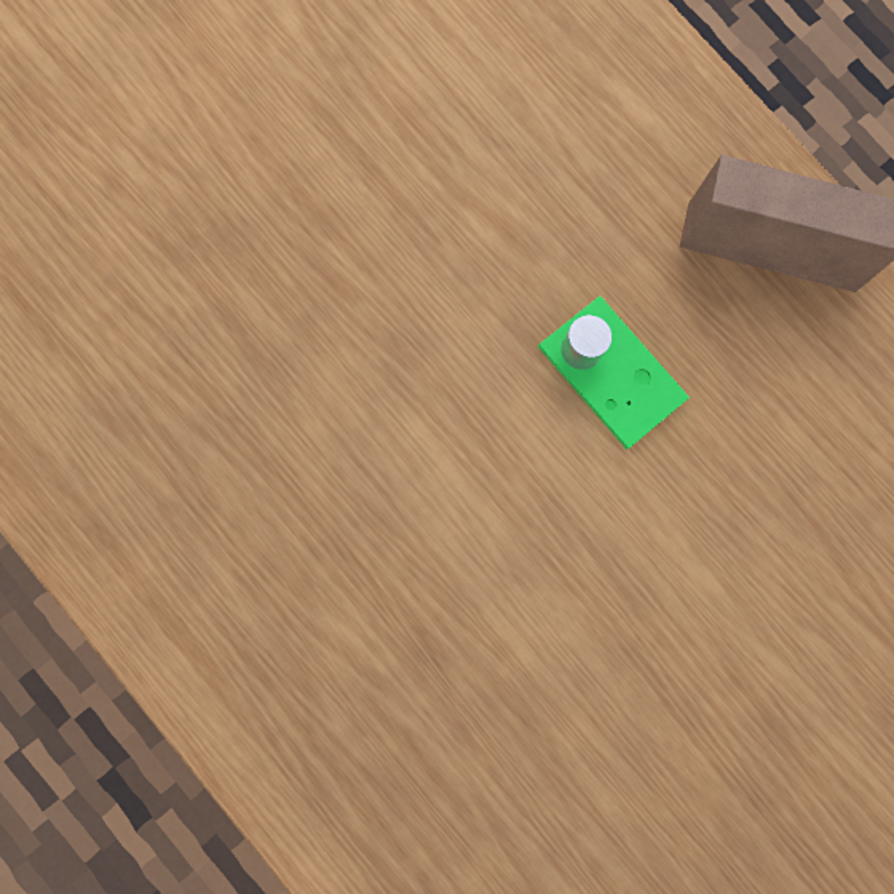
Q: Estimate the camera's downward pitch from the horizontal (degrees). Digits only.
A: 77
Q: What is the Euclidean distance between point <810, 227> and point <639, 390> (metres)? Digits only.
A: 0.196
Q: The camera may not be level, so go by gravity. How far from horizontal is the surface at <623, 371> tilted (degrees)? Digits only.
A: 0
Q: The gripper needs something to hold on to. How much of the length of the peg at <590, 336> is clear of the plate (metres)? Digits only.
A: 0.041
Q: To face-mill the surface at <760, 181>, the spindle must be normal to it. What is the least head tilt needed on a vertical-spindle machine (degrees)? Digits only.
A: 0
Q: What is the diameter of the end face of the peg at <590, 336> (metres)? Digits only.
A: 0.036
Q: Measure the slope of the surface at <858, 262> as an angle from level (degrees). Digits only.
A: 90
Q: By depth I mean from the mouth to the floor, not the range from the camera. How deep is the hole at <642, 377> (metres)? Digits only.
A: 0.004
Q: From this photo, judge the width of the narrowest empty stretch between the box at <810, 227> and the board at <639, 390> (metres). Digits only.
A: 0.090
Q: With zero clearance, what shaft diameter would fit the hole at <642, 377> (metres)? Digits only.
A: 0.015
